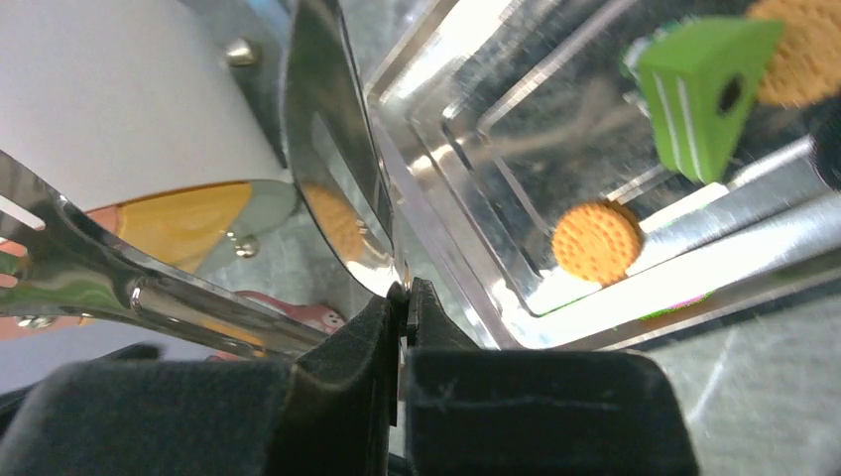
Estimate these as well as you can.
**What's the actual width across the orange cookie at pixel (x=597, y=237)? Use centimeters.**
4.6 cm.

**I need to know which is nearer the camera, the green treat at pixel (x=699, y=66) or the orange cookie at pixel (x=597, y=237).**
The green treat.

